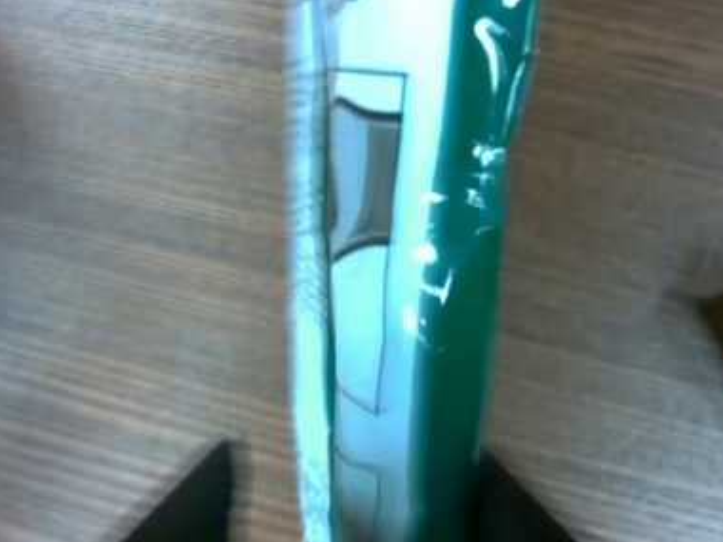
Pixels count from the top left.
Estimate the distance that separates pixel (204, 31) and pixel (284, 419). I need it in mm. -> Just about 133 millimeters.
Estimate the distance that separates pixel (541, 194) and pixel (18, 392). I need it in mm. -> Just about 209 millimeters.
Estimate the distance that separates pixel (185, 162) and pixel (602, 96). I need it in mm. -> Just about 128 millimeters.
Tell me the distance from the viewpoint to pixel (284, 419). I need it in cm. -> Estimated at 22.3 centimeters.
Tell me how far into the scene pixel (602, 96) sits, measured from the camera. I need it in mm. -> That's 170 millimeters.
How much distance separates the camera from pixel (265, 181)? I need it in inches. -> The depth is 7.7 inches.
